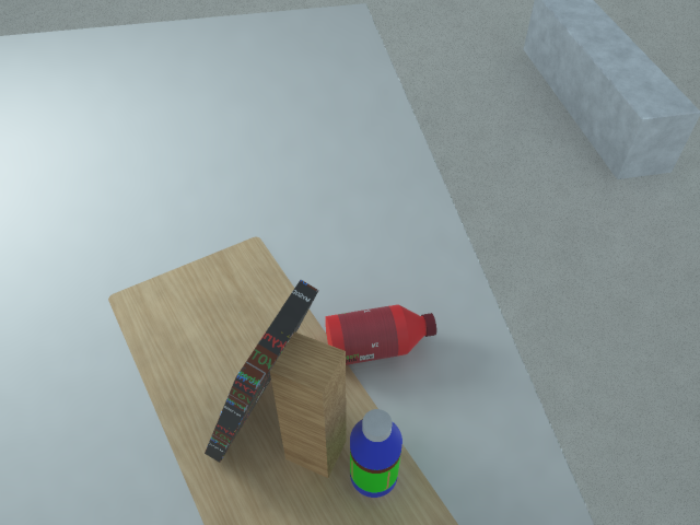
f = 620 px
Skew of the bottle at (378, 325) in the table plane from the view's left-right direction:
11 degrees
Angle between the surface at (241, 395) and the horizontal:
90 degrees
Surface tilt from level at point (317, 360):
0 degrees
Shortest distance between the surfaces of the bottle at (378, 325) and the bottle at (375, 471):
11 cm
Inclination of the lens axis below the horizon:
48 degrees
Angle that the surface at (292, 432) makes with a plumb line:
0 degrees
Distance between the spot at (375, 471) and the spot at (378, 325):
19 cm
